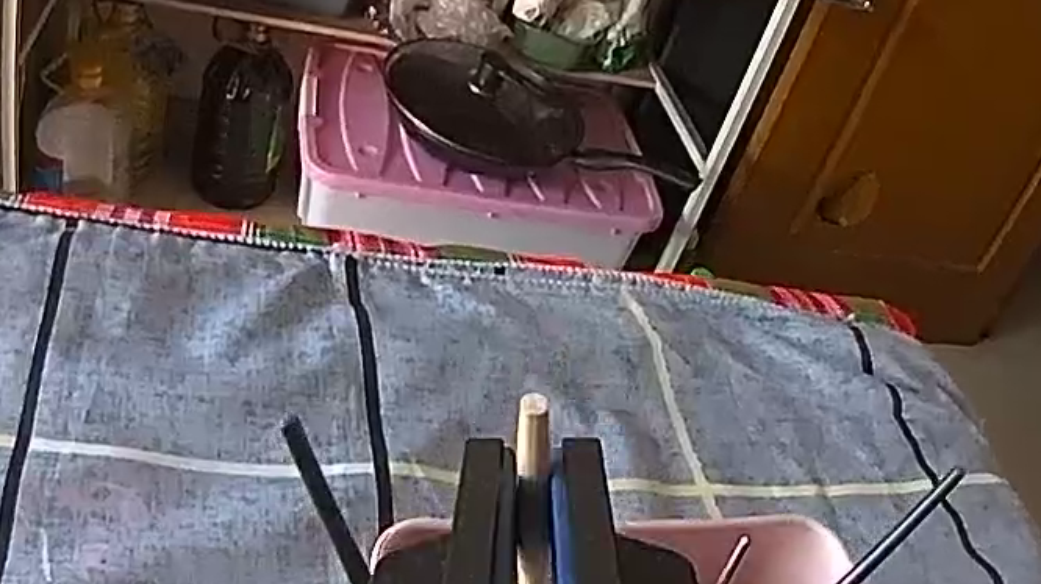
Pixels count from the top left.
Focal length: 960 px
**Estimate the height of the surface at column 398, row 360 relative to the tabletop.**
0.0 centimetres

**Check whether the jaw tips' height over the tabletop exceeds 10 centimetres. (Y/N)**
Y

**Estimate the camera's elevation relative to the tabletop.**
34.9 centimetres

